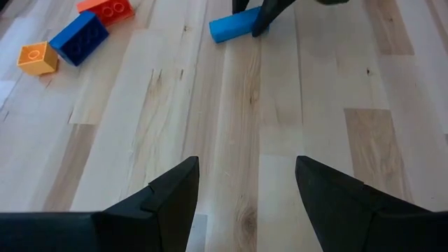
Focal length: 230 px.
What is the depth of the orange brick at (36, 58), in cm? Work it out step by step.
True size ≈ 3.7 cm
Edge pixels: (34, 44), (40, 74)
Apparent size = √((40 - 34)² + (74 - 44)²) = 31 px
Distance from the camera = focal length · true size / apparent size = 230 · 3.7 / 31 = 27.5 cm
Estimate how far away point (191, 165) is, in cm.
9.4
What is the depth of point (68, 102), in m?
0.265
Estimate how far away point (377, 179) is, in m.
0.203
